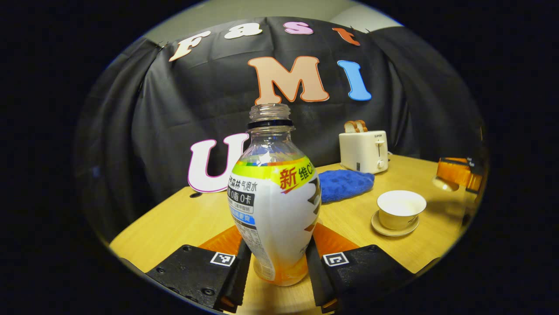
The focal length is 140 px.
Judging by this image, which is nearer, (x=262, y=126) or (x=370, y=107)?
(x=262, y=126)

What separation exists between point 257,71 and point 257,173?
2.339 feet

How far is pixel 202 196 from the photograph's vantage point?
0.49 meters

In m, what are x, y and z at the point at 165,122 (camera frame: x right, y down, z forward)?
(-0.702, -0.256, 0.607)

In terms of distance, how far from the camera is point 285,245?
8.3 cm

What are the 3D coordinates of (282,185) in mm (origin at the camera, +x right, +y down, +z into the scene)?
(1, 16, 76)

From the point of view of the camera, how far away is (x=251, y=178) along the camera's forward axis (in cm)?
7.8

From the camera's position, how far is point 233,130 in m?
0.69

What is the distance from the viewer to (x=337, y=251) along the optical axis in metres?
0.08

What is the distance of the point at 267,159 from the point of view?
0.273ft

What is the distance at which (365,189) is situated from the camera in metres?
0.34

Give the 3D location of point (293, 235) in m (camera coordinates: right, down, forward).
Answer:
(0.008, 0.057, 0.081)

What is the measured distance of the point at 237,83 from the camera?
604mm

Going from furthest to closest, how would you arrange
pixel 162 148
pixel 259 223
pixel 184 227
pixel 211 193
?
pixel 162 148 > pixel 211 193 > pixel 184 227 > pixel 259 223

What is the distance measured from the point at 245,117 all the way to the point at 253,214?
0.68 m

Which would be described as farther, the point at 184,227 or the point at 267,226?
the point at 184,227

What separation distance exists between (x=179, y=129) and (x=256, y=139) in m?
0.81

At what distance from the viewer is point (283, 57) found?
0.57 meters

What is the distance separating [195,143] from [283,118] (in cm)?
77.0

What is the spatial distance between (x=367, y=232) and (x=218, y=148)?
0.75 meters

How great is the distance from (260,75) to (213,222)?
718 millimetres

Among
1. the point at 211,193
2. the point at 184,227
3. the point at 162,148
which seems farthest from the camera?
the point at 162,148

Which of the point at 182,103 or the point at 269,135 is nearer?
the point at 269,135
